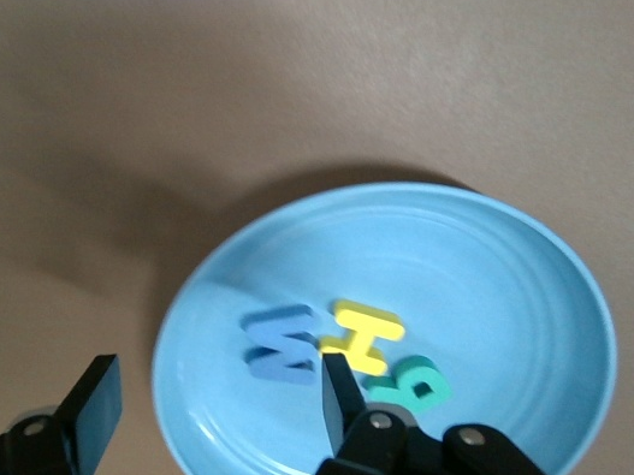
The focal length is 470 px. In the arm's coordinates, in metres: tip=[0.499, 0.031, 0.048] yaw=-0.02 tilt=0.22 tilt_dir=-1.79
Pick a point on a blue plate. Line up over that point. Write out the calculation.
Blue plate: at (537, 271)
Where the gripper would land: (230, 305)
Gap right in the picture ≈ 0.128 m
Gap up in the picture ≈ 0.019 m
Picture right, in the arm's axes = (cos(yaw), sin(yaw)) = (cos(-0.02), sin(-0.02)) = (1.000, -0.020)
Picture up, in the arm's axes = (-sin(yaw), cos(yaw)) = (0.020, 1.000)
Move = gap right × picture right + gap up × picture up = 0.128 × (1.000, -0.020) + 0.019 × (0.020, 1.000) = (0.128, 0.016) m
Goal = tip + move = (0.499, 0.031) + (0.128, 0.016) = (0.627, 0.047) m
Length of the move = √(0.128² + 0.016²) = 0.129 m
Lined up already (within 0.02 m)? 0.129 ≥ 0.02, so no
